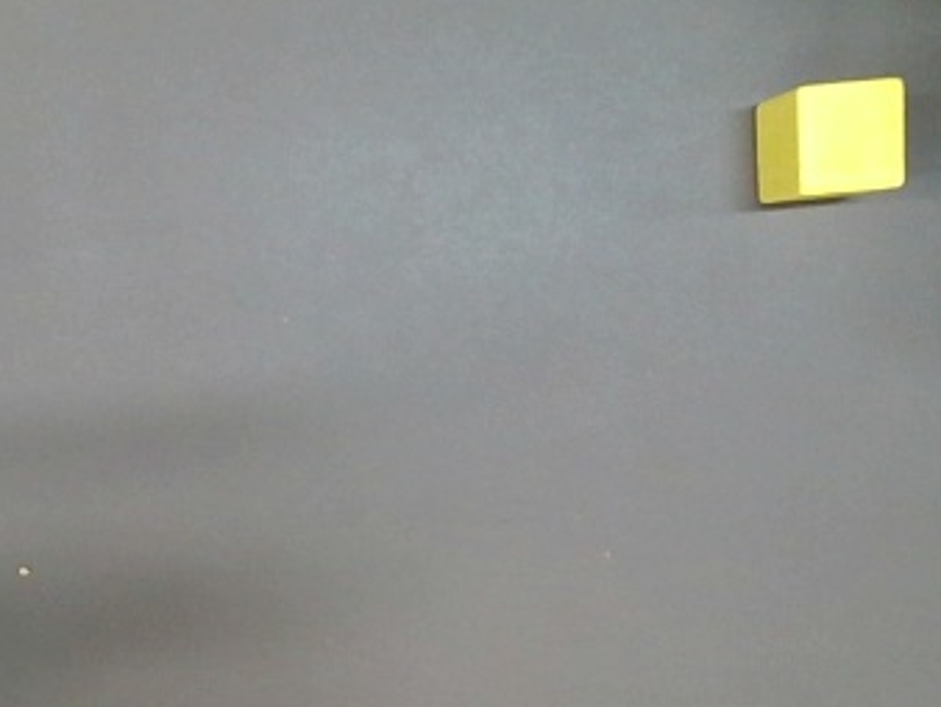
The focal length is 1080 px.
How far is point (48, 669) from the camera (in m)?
0.59
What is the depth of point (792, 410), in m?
0.56
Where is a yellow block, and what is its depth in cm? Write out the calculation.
Pixel: (828, 137)
Edges: (826, 85), (836, 196)
Apparent size = sqrt((836 - 826)^2 + (196 - 85)^2) = 111 px
Real size: about 5.0 cm
Distance = focal length * real size / apparent size = 1080 * 5.0 / 111 = 48.6 cm
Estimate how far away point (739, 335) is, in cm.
55.8
